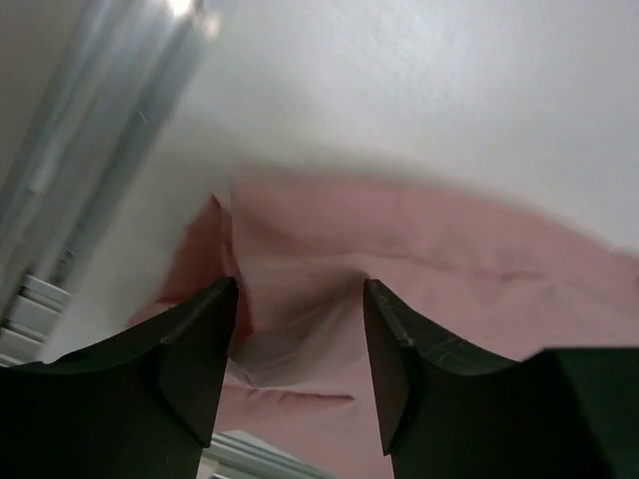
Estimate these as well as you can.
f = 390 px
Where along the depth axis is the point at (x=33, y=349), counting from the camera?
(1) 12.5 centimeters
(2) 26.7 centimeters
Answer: 2
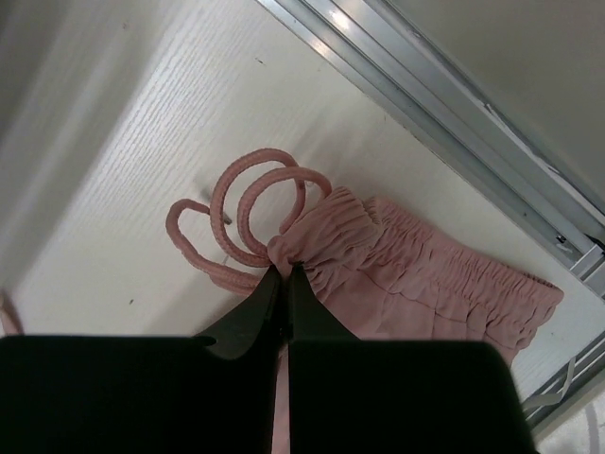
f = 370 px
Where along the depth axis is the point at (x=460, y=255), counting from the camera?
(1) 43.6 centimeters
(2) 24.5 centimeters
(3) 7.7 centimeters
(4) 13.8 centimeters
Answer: 2
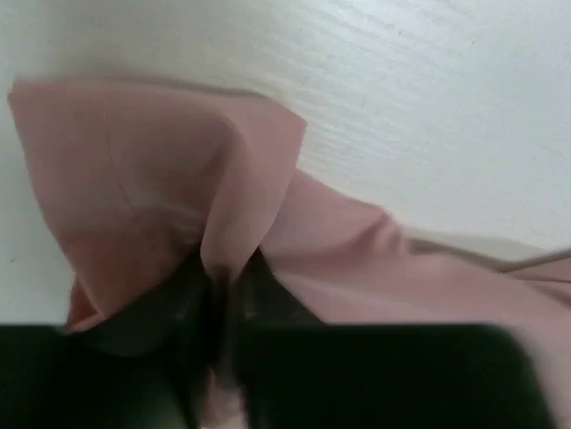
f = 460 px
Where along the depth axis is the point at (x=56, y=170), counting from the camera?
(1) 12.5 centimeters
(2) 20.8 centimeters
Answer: 1
